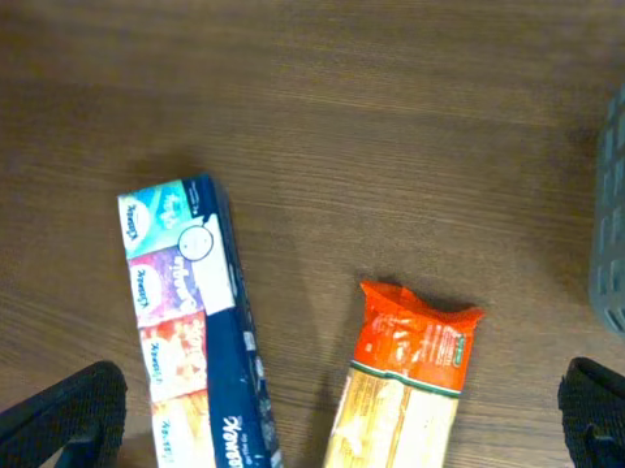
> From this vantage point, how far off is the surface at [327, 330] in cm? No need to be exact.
35 centimeters.
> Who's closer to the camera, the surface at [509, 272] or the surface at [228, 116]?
The surface at [509, 272].
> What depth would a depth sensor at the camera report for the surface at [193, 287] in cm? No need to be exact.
32 centimeters.
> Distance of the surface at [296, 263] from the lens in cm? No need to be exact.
37 centimeters.
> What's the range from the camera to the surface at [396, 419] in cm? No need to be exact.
29 centimeters.
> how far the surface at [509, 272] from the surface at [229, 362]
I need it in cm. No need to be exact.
23 centimeters.
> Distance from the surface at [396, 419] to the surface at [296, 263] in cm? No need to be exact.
15 centimeters.
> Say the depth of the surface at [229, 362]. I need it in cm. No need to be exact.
30 centimeters.
